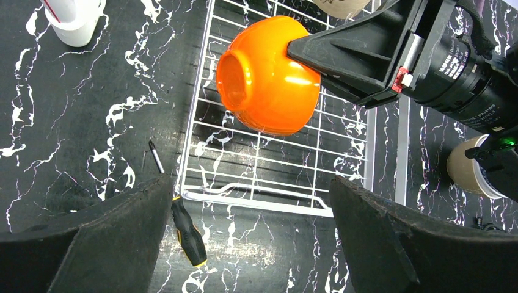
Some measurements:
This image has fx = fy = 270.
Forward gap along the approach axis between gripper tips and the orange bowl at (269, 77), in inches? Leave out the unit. 3.9
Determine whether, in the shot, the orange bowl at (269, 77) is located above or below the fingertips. above
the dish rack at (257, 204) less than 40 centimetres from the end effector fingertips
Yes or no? yes
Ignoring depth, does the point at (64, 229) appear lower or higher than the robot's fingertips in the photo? lower
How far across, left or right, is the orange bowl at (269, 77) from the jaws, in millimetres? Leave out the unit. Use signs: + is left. -14
